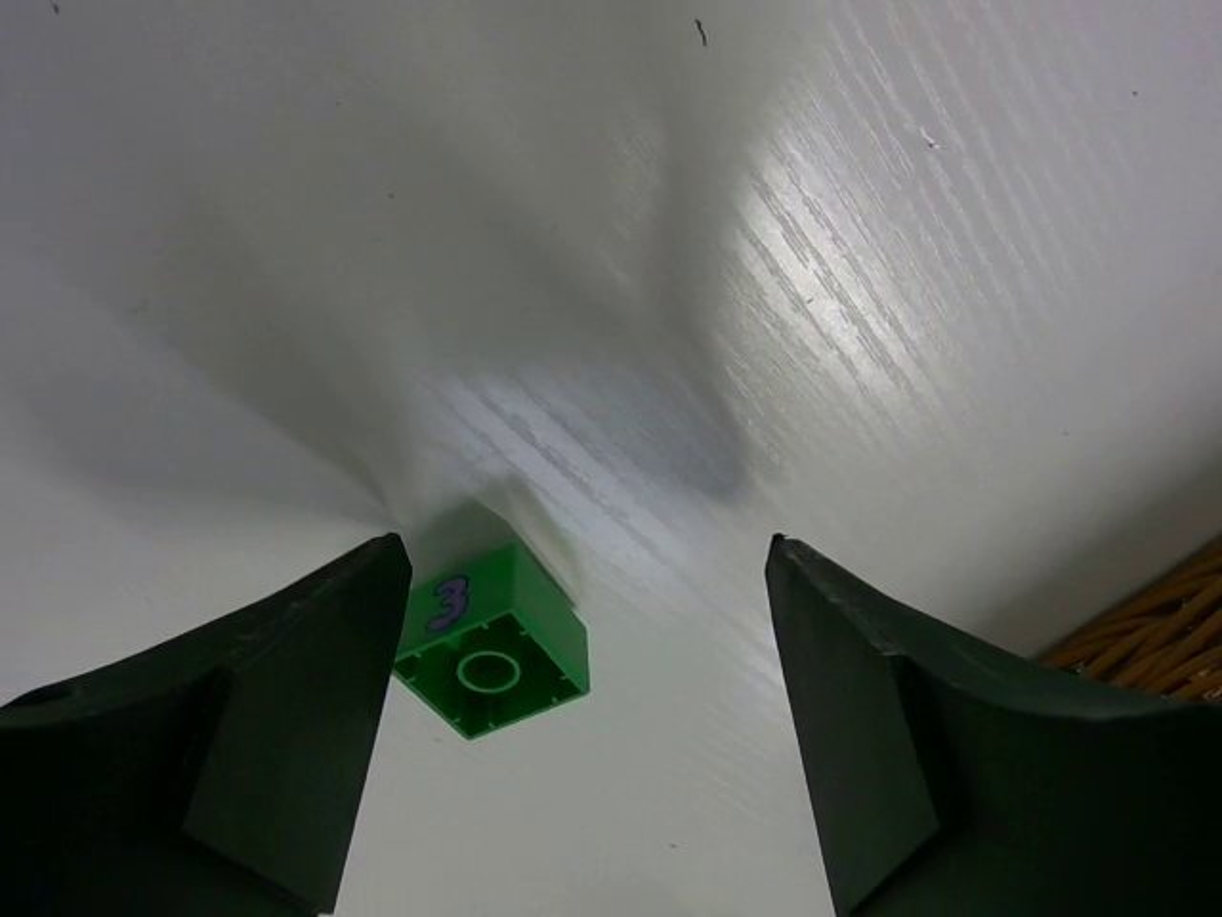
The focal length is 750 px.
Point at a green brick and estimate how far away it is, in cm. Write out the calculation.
Position in the image: (489, 654)
Opposite edges: (402, 680), (571, 608)
Apparent size = √((571 − 402)² + (680 − 608)²) = 184 px
Physical size ≈ 3.8 cm
Depth = focal length × physical size / apparent size = 750 × 3.8 / 184 = 15.5 cm
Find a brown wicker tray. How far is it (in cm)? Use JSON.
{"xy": [1156, 644], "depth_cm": 17.7}
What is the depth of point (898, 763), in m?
0.084
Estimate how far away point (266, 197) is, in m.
0.120
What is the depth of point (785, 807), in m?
0.235
